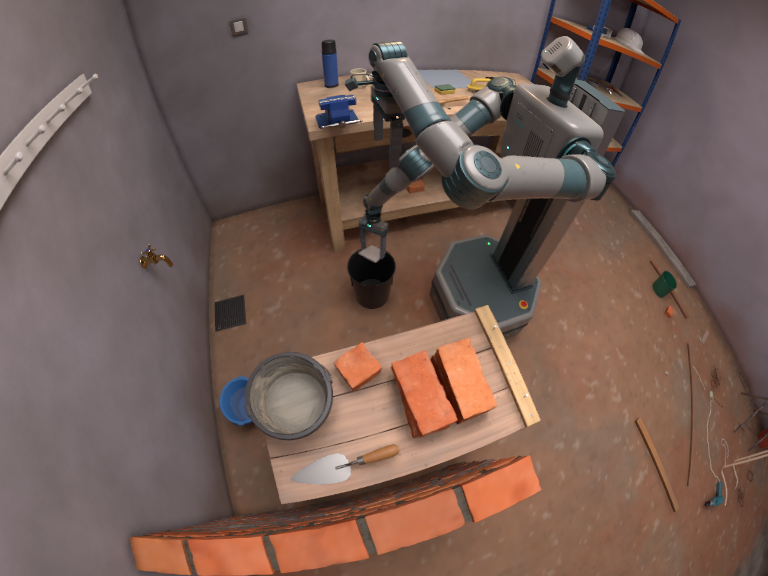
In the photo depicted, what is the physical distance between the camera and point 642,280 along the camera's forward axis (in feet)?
6.211

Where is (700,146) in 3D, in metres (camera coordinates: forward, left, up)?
(1.434, -2.511, 1.123)

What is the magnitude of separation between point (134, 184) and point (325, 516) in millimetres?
1444

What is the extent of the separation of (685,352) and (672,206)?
128.1 cm

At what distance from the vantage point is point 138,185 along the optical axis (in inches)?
41.53

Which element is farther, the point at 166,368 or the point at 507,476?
the point at 166,368

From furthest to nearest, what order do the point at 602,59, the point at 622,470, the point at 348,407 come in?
the point at 602,59, the point at 622,470, the point at 348,407

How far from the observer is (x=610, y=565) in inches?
35.92

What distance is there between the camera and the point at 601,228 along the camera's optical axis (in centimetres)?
215.7

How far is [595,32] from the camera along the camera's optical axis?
3.612 ft

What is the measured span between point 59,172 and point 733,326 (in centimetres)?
411.3

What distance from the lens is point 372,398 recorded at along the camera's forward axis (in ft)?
2.893

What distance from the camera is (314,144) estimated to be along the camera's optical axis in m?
1.759

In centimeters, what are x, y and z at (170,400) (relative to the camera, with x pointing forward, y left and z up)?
(100.9, 84.6, -44.6)

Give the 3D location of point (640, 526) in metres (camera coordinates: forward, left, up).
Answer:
(1.003, -1.449, -1.347)

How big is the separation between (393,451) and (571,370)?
131.3 cm

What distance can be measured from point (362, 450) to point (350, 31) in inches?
74.35

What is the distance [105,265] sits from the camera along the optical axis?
77.8cm

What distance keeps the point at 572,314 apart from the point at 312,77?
82.03 inches

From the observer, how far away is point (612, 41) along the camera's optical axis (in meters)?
1.207

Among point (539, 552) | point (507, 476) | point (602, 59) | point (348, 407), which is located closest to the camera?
point (507, 476)

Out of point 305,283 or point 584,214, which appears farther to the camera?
point 584,214

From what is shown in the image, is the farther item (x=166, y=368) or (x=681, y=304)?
(x=681, y=304)
